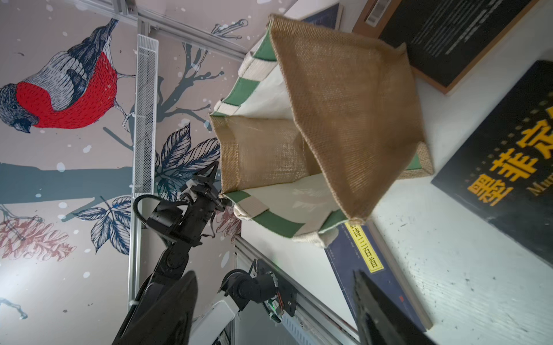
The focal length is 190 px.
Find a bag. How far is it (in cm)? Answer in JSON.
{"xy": [317, 119], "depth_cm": 17.6}
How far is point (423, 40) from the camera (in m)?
0.27
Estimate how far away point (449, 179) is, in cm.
24.7
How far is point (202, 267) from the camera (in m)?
0.79
